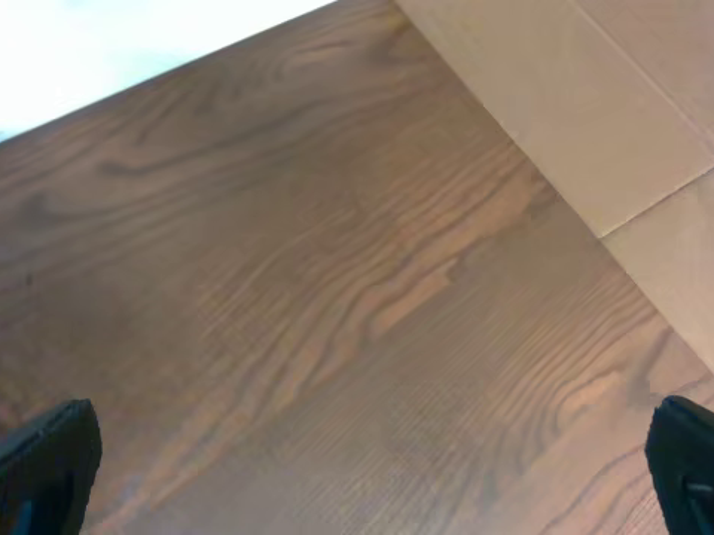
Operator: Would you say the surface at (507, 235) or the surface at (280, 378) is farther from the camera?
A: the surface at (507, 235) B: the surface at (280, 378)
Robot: A: the surface at (507, 235)
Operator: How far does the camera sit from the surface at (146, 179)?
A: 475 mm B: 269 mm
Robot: A: 475 mm
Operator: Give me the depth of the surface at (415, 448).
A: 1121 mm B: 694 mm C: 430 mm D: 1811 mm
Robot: C: 430 mm
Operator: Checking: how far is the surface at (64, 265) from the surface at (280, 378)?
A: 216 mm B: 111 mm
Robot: A: 216 mm
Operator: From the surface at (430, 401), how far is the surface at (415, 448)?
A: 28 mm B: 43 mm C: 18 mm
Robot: B: 43 mm
